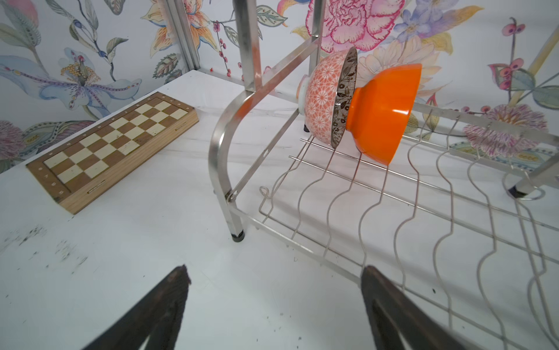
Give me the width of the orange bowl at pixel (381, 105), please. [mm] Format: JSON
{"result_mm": 67}
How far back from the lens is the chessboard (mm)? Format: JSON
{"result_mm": 285}
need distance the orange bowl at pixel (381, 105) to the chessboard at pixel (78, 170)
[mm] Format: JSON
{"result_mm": 411}
